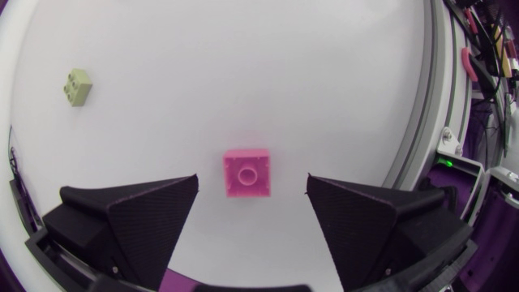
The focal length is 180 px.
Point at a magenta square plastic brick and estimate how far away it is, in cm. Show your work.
Pixel: (246, 161)
Edges: (224, 173), (268, 173)
Span in the image = 268 - 224 = 44 px
Physical span: about 3.1 cm
Depth = focal length * physical span / span in the image = 180 * 3.1 / 44 = 12.7 cm
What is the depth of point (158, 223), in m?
0.063
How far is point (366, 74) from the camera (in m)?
0.132
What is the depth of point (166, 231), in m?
0.069
